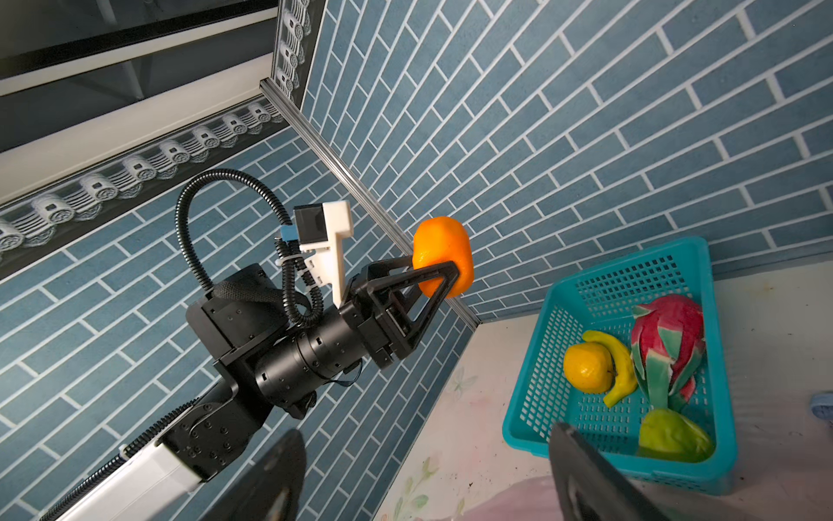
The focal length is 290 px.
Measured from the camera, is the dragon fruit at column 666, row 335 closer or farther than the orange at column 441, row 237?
farther
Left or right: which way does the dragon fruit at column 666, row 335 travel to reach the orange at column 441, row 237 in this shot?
left
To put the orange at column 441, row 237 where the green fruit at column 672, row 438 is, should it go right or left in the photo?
right
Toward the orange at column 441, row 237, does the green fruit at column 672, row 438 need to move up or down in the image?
up
